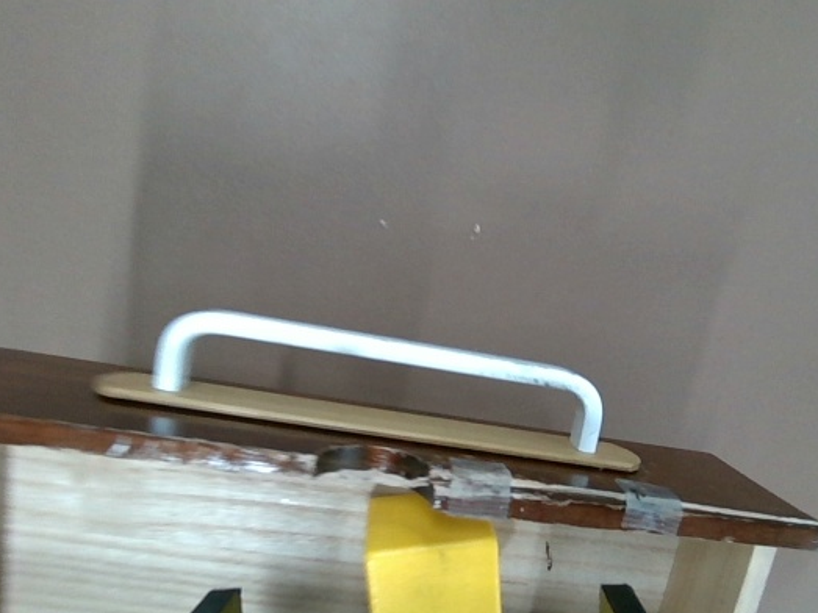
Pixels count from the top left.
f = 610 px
(1) Suppose the handle got nudged directly away from the yellow block at pixel (x=432, y=562). Would it move to the right or left in the image?
Solution: Left
(2) If the image were flipped horizontally, which would be further left, the yellow block at pixel (x=432, y=562) or the handle?
Solution: The yellow block
